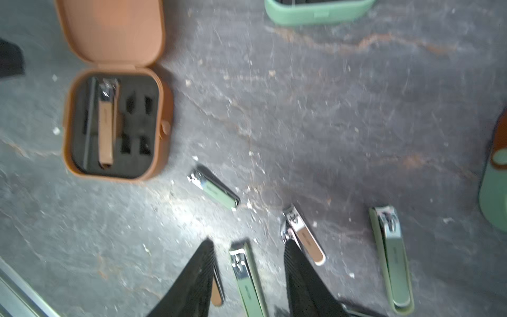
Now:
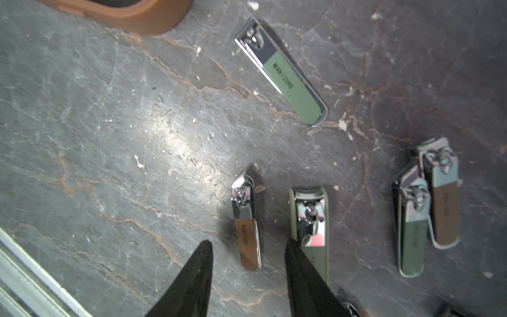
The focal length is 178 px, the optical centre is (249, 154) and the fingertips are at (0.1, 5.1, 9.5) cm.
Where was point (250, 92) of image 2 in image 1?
[200, 198]
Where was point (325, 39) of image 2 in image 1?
[230, 167]
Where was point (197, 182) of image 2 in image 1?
[180, 253]
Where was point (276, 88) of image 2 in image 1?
[211, 195]
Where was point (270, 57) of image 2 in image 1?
[204, 184]
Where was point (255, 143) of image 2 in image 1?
[208, 224]
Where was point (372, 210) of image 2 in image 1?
[277, 250]
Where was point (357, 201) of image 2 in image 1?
[268, 246]
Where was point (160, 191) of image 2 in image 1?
[159, 263]
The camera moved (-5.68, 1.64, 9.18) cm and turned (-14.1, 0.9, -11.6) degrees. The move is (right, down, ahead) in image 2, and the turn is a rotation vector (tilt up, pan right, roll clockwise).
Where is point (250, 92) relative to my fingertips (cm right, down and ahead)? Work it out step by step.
Same point in image 1: (200, 198)
Lens distortion: small
With the camera's turn undone = (200, 198) rotated by (14.1, -0.9, 11.6) degrees = (195, 143)
Disparity in x = 195 − 250 = -55 px
Pixels from centre = 195 − 249 = -54 px
Depth = (focal length × move right − pixels from centre × move ahead) ÷ disparity = (178 × (-5.68) − (-54) × 9.18) ÷ (-55) = (-1011.04 − (-495.72)) ÷ (-55) = -515.32 ÷ (-55) = 9.4 cm
Right of the camera ≈ 0.1 cm
Down from the camera ≈ -3.0 cm
Offset = (right, down, depth) − fingertips = (0.1, -3.0, 9.4) − (0.1, 5.1, 9.5) = (0.0, -8.1, -0.1) cm
If I closed now, would that point be between the fingertips? no
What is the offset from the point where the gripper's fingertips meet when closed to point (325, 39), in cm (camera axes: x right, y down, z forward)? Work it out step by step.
Same point in image 1: (230, 167)
Lens distortion: small
With the camera's turn undone = (230, 167) rotated by (14.1, -0.9, 11.6) degrees = (229, 119)
Disparity in x = 229 − 325 = -96 px
Pixels from centre = 229 − 249 = -20 px
Depth = (focal length × move right − pixels from centre × move ahead) ÷ disparity = (178 × (-5.68) − (-20) × 9.18) ÷ (-96) = (-1011.04 − (-183.6)) ÷ (-96) = -827.44 ÷ (-96) = 8.6 cm
Right of the camera ≈ 3.7 cm
Down from the camera ≈ -5.2 cm
Offset = (right, down, depth) − fingertips = (3.7, -5.2, 8.6) − (0.1, 5.1, 9.5) = (3.6, -10.3, -0.9) cm
If I closed now, would that point be between the fingertips? no
